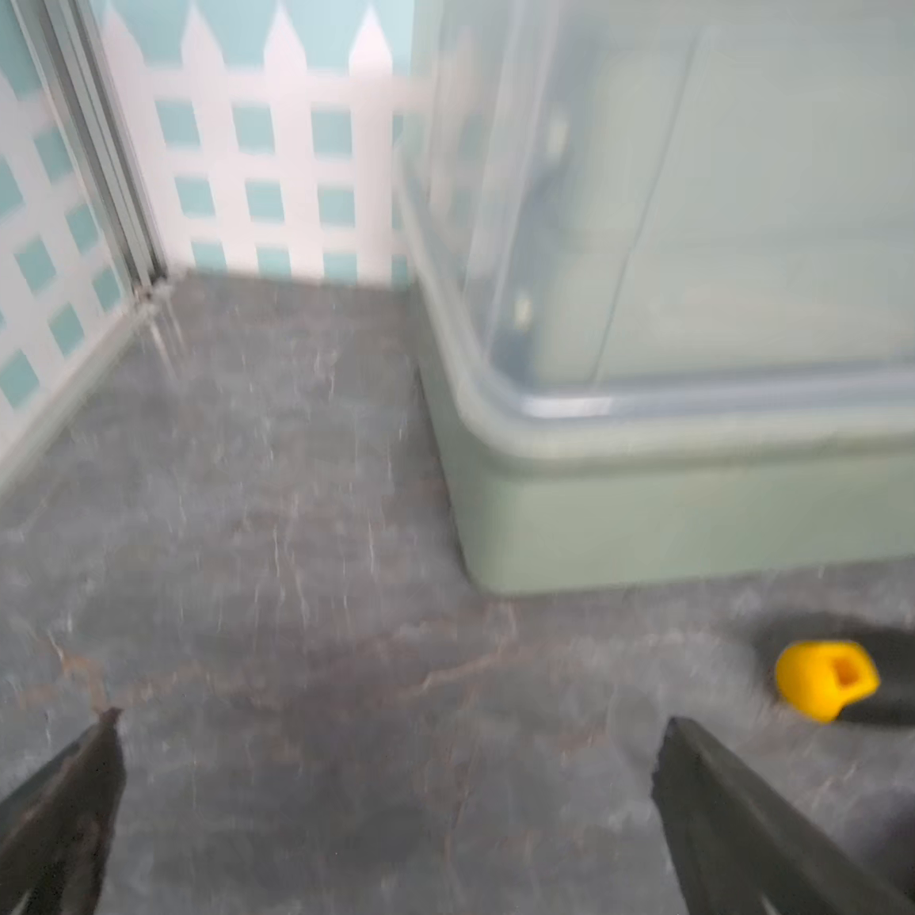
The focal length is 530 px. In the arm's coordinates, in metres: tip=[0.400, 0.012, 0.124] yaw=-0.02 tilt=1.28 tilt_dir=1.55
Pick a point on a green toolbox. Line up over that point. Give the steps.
Green toolbox: pixel (774, 462)
Where the gripper would land: (393, 890)
Offset right in the picture ~ 0.113 m
Offset up in the picture ~ 0.078 m
Picture right, in the arm's axes = (cos(yaw), sin(yaw)) = (cos(-0.02), sin(-0.02)) = (1.000, -0.020)
Picture up, in the arm's axes = (-sin(yaw), cos(yaw)) = (0.020, 1.000)
Move = offset right * picture right + offset up * picture up = 0.113 * (1.000, -0.020) + 0.078 * (0.020, 1.000) = (0.115, 0.076) m
Goal = tip + move = (0.400, 0.012) + (0.115, 0.076) = (0.515, 0.088) m
Length of the move = sqrt(0.115**2 + 0.076**2) = 0.138 m
Already lined up (within 0.02 m)? 0.138 >= 0.02, so no
